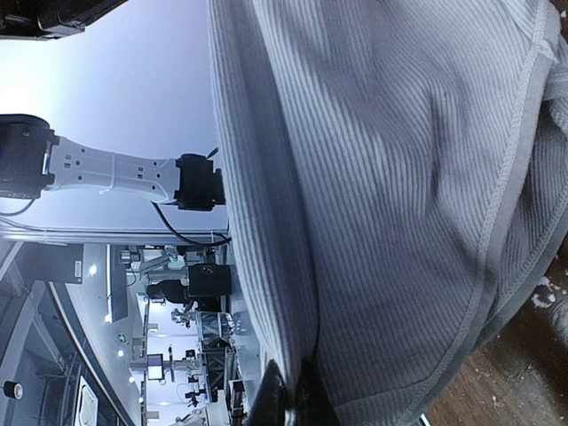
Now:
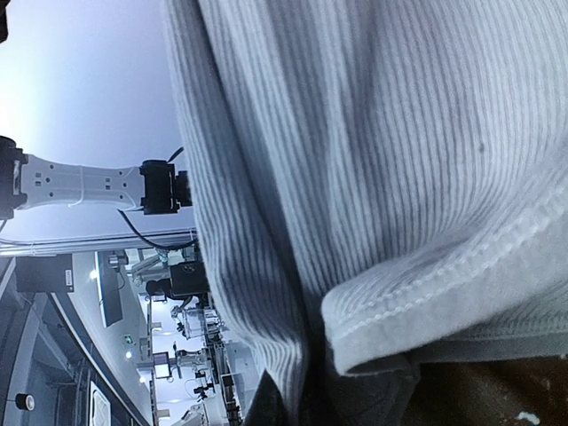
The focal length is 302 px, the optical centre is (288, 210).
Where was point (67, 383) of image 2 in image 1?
[56, 376]
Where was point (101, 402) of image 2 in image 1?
[89, 398]
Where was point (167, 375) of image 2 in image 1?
[159, 377]
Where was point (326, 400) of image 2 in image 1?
on the gripper
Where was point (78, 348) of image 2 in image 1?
[71, 341]
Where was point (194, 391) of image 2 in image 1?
[185, 396]
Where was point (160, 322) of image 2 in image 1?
[156, 324]
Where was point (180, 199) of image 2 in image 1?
[216, 196]
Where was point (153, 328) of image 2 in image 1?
[150, 329]
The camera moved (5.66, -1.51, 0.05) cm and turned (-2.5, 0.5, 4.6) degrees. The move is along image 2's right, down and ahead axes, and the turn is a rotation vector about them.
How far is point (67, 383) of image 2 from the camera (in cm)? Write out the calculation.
In image 1: (56, 376)
Lens distortion: too large to triangulate
Depth by eye: about 289.6 cm
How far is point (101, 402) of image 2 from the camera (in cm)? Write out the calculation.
In image 1: (89, 398)
Lens distortion: too large to triangulate
Depth by eye: about 322.1 cm
